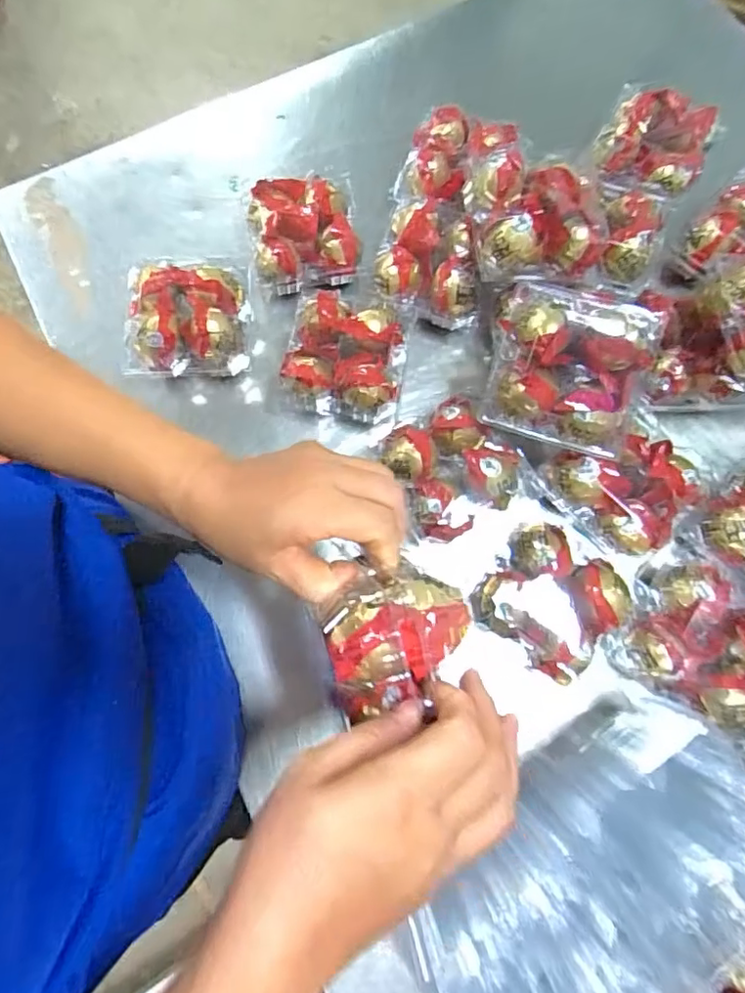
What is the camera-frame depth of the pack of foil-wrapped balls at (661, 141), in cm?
59.4
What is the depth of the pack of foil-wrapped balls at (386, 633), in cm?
27.1
